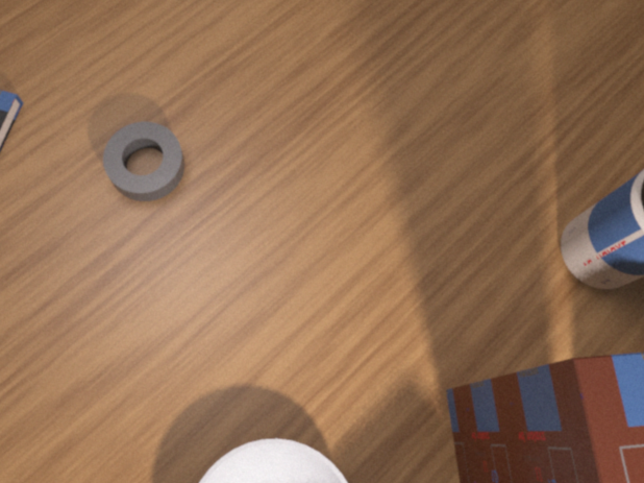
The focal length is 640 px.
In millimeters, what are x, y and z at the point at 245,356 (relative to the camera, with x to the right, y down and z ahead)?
(-57, 85, 474)

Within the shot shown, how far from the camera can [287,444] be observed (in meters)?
0.427

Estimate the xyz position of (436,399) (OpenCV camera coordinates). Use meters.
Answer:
(0.083, 0.115, 0.476)

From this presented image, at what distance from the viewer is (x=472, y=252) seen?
51.1 cm

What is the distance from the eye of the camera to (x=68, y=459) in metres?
0.444

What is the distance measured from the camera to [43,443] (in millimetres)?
446

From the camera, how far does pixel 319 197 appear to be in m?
0.514

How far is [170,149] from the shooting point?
19.50 inches

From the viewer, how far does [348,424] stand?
466mm

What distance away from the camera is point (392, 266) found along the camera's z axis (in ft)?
1.649

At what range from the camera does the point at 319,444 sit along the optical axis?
46.1 centimetres

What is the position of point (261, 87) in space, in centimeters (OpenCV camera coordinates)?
(-5.2, -13.2, 53.9)
